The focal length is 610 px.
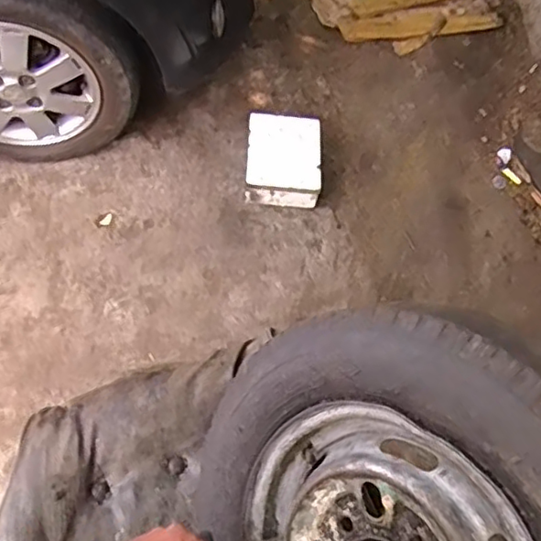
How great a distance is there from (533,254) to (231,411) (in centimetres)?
125.0

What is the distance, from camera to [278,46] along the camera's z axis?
1894mm

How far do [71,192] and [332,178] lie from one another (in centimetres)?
69.4

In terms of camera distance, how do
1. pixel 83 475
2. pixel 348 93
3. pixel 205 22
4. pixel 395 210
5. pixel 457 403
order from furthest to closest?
pixel 348 93
pixel 395 210
pixel 205 22
pixel 83 475
pixel 457 403

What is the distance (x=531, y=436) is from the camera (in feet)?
1.465

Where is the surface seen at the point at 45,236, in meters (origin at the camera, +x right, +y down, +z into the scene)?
(-0.563, -0.085, 1.546)

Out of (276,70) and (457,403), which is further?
(276,70)

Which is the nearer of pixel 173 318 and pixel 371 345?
pixel 371 345

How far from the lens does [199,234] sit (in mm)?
1581

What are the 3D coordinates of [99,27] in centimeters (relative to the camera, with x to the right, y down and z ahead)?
(-36.3, -51.6, 131.2)

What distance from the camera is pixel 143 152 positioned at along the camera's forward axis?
66.10 inches

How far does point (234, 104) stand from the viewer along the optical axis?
1.778 meters

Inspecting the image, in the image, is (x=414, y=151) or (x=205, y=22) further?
(x=414, y=151)

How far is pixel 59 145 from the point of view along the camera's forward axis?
1635mm

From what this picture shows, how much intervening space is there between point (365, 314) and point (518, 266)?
121.1 cm

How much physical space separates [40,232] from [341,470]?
1192 mm

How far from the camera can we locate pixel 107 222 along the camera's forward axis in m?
1.568

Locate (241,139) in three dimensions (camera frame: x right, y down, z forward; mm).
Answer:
(-82, -369, 1729)

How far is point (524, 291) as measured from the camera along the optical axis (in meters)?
1.607

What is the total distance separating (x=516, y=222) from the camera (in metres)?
1.681

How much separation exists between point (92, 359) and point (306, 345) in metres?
0.948

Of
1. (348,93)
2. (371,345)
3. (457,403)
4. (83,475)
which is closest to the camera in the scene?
(457,403)

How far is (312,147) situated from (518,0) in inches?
38.68
